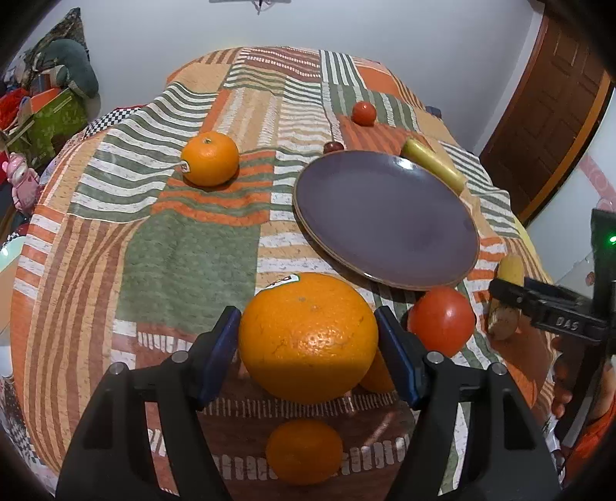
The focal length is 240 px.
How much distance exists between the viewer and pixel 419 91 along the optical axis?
4.070 feet

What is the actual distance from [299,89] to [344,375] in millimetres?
490

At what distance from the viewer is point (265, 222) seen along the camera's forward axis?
0.651 ft

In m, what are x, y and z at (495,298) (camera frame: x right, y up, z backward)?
(0.161, -0.043, -0.154)

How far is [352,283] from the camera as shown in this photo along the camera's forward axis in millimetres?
171

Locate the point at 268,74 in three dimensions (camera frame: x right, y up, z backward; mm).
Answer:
(-82, 356, -385)

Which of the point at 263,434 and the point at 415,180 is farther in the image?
the point at 415,180

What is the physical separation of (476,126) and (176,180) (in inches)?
91.30

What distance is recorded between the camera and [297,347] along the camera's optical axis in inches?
3.26

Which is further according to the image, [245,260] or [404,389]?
[245,260]

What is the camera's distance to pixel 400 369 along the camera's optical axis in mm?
74

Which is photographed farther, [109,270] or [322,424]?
[109,270]

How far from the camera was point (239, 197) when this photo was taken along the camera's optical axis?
21.7cm

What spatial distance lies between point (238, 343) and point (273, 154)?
217mm

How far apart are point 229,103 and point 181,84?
0.349 feet

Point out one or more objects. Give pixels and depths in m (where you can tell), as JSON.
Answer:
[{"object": "small tomato", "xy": [364, 113], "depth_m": 0.361}, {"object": "wooden door", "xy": [546, 103]}, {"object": "red tomato", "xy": [441, 320], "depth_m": 0.126}, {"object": "small orange", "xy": [303, 451], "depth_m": 0.075}, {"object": "purple plate", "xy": [385, 215], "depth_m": 0.225}, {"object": "dark red fruit", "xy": [332, 146], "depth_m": 0.269}]

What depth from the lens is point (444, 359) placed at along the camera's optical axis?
68mm

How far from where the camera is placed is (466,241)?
0.665ft
